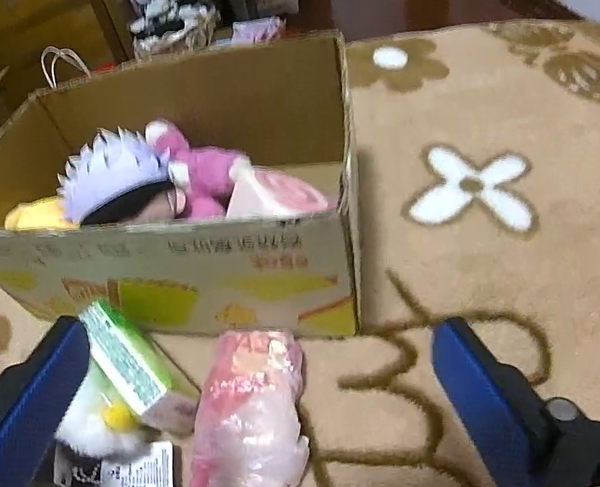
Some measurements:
Q: From where this photo was taken, how far away is the white-haired plush @ (116, 184)?
A: 233 mm
Q: Find the distance between the spot at (147, 112) and the camera.
A: 289 mm
Q: At what distance from the camera does the green tissue pack @ (126, 357) appear?
A: 195 mm
